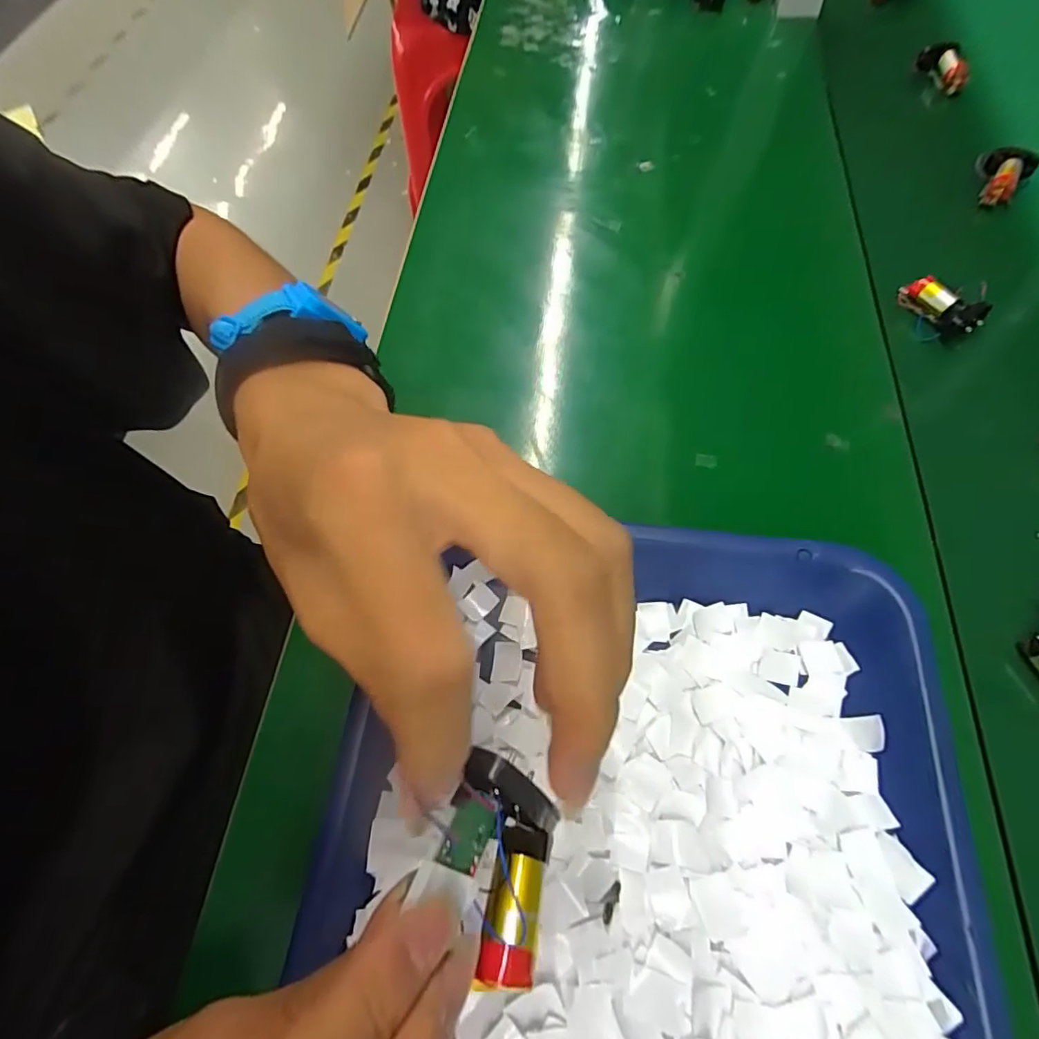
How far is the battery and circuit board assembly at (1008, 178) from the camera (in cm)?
42.1
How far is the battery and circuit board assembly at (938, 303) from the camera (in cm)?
36.7
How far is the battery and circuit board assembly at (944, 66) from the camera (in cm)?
49.1
